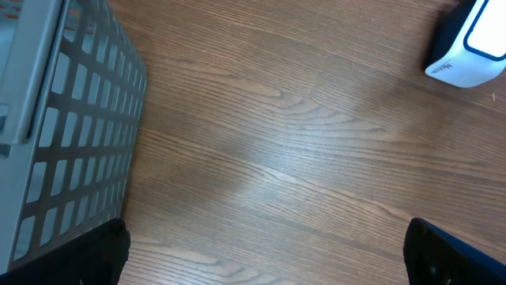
**distance from fingertips to the grey slatted basket near (73, 68)? Report lengths in mm.**
165mm

